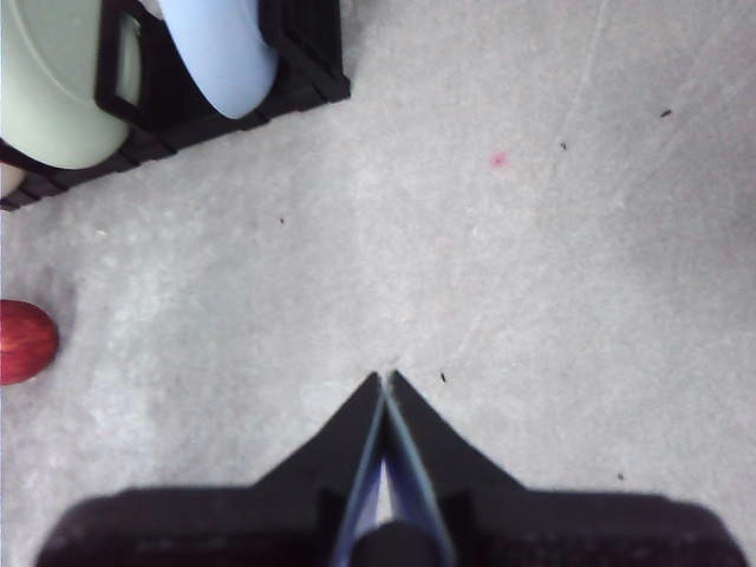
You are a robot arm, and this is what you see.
In the tool frame, what's the up-or-down component of the offset to the plate at x=53, y=121 from the tool axis?
a) down 45 millimetres
b) up 45 millimetres
b

sideways move needed to align with the apple at x=27, y=330?
a) left 300 millimetres
b) right 300 millimetres
a

Is the plate at x=53, y=121 to your left, gripper-wise?
a) Yes
b) No
a

